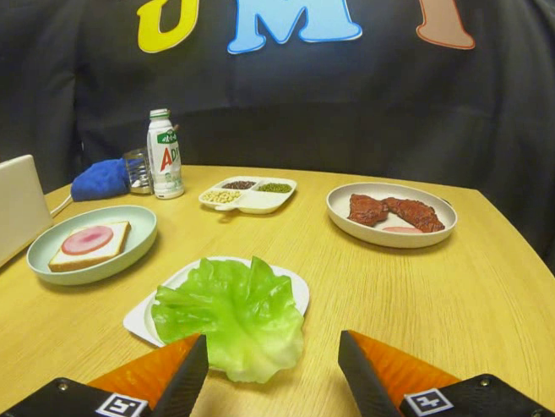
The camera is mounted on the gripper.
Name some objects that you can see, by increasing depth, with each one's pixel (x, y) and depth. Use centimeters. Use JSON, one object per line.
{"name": "green lettuce leaf", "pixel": [250, 319], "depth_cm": 16.6}
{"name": "white plate", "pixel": [138, 321], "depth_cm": 20.9}
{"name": "bread slice", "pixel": [62, 261], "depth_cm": 26.3}
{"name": "pink ham slice", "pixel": [89, 239], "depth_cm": 31.3}
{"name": "brown cooked meat", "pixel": [418, 214], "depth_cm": 37.2}
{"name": "brown cooked meat", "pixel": [367, 211], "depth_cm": 38.4}
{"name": "light green plate", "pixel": [143, 221], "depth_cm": 39.1}
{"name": "white plate", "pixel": [337, 201], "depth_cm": 44.1}
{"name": "white divided tray", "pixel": [250, 200], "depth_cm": 47.2}
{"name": "white bottle", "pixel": [162, 145], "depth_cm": 48.4}
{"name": "clear glass cup", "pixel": [136, 161], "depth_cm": 53.2}
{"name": "blue cloth", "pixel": [103, 179], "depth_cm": 55.1}

